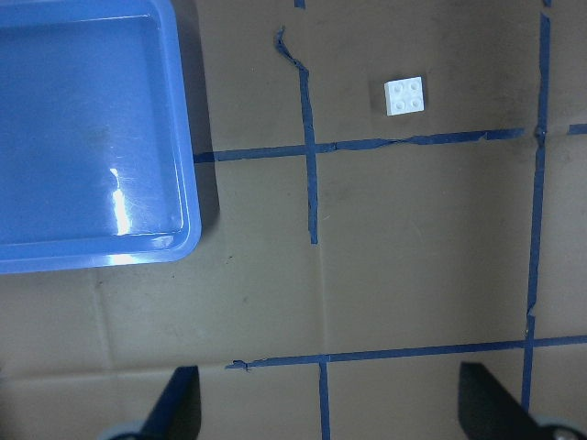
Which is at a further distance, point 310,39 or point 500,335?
point 500,335

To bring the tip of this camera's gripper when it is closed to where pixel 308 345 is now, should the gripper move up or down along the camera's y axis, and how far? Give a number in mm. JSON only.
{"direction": "down", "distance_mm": 86}

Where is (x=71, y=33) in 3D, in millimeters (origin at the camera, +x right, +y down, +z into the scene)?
(-217, -182, 413)

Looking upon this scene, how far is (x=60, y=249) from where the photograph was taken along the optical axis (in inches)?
17.71

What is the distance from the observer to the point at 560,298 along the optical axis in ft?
1.567

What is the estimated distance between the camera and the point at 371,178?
1.463 feet

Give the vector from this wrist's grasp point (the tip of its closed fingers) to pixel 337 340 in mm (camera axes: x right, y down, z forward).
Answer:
(37, 80, 327)

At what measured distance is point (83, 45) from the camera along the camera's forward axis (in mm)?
415

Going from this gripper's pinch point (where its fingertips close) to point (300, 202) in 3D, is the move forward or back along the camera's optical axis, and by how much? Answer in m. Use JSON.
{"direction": "forward", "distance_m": 0.291}

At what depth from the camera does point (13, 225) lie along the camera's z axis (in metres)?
0.456

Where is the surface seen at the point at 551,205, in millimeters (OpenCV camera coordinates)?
(273, -15, 454)

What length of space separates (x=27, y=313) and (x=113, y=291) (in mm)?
103

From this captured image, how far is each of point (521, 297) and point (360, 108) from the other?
0.277 meters

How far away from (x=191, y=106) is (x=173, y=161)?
59 mm

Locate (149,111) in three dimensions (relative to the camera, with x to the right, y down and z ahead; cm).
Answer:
(-14.6, -10.9, 42.9)

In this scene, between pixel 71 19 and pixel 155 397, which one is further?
pixel 155 397

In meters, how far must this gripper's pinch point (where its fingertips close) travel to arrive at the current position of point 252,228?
0.307

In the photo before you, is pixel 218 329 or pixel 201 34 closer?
pixel 201 34

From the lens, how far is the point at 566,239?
46.2 cm

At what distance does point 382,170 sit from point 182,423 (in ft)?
1.182

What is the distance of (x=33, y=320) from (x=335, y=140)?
393 millimetres

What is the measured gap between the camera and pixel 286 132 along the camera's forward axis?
1.427 feet

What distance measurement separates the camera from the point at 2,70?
420mm

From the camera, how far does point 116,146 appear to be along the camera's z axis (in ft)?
1.434

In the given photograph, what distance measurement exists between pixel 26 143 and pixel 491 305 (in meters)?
0.528
